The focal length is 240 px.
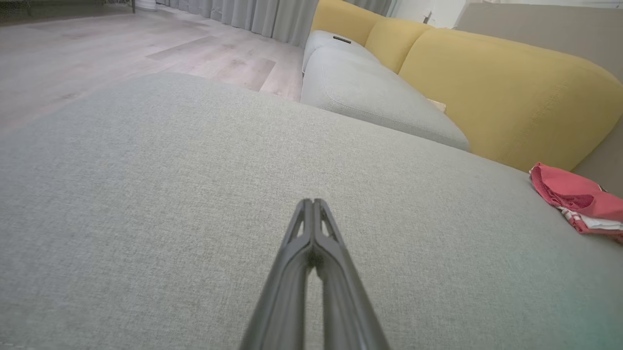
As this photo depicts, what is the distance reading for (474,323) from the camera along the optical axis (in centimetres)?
20.4

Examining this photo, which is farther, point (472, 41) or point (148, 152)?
point (472, 41)

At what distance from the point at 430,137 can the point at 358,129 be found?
17.69 inches

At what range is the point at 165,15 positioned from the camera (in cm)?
253.1

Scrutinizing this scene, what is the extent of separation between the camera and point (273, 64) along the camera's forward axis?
2195 mm

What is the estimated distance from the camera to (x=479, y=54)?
3.035 ft

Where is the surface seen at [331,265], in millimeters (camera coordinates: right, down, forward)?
(6, 24, 71)

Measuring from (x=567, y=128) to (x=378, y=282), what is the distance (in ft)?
2.84

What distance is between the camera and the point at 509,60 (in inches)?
30.88

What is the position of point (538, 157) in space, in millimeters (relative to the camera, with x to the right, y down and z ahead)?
(715, -88, 722)

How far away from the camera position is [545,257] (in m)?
0.29

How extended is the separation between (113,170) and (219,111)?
168mm

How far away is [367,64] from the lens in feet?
4.07

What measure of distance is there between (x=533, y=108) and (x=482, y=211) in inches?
23.58

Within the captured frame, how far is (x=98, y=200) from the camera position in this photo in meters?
0.18

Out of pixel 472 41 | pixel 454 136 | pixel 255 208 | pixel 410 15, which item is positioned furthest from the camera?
pixel 410 15

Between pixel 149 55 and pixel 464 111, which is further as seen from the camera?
pixel 149 55

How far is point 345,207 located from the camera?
0.25m

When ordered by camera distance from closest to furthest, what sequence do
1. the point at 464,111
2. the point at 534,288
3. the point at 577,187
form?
the point at 534,288 → the point at 577,187 → the point at 464,111

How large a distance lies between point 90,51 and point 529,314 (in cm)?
199.9

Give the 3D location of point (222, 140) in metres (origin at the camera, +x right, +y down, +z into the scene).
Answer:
(-0.106, -0.053, 0.283)

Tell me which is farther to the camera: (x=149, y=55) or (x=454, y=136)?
(x=149, y=55)

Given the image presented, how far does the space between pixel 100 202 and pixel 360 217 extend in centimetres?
23.0
